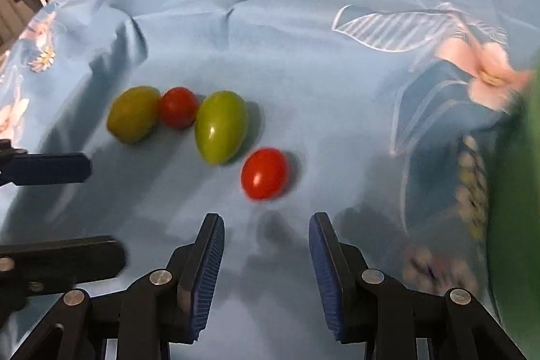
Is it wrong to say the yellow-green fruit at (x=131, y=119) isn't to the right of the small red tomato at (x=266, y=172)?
No
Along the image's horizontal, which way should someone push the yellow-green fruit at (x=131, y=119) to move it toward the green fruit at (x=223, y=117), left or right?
Right
